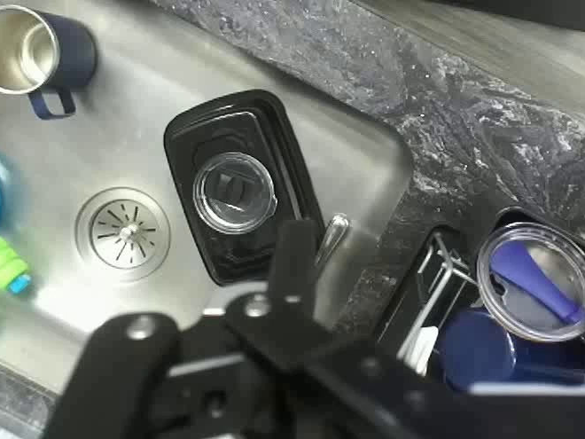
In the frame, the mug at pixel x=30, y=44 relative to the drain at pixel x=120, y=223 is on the left.
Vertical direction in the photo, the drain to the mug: up.
